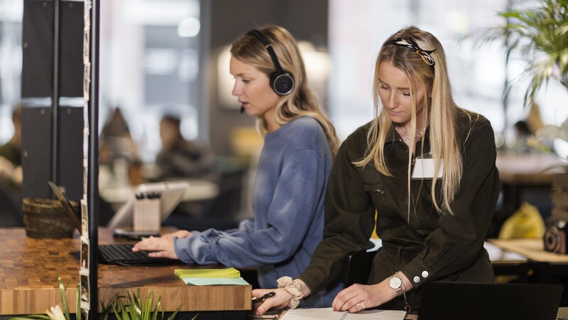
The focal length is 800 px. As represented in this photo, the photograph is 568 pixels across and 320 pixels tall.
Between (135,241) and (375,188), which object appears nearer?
(375,188)

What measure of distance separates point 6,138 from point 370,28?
563cm

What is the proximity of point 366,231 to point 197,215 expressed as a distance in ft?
16.6

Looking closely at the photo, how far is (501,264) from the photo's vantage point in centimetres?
372

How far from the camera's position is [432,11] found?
1252 centimetres

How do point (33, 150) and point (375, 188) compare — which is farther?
point (33, 150)

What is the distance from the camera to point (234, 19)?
11.0 metres

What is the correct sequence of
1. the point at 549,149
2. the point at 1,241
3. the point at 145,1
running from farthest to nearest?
the point at 145,1 > the point at 549,149 > the point at 1,241

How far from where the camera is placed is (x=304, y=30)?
36.8 feet

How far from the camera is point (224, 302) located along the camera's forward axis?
2.27 m

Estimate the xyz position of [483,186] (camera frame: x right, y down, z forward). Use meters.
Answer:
(0.62, 0.08, 2.45)

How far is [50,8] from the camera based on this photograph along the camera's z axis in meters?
3.49

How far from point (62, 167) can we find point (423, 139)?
175 cm

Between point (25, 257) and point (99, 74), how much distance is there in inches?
41.2

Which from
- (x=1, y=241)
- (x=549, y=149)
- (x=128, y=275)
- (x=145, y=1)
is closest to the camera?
(x=128, y=275)

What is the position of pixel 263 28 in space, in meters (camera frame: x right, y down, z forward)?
(-0.08, -0.49, 2.95)

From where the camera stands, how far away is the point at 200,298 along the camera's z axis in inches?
89.0

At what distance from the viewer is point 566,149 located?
400 inches

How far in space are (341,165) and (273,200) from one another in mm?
259

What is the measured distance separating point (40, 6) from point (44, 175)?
74 cm

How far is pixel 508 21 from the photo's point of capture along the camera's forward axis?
446 cm

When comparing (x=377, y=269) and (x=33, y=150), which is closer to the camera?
(x=377, y=269)

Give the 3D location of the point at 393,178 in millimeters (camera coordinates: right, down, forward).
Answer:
(357, 59, 2590)
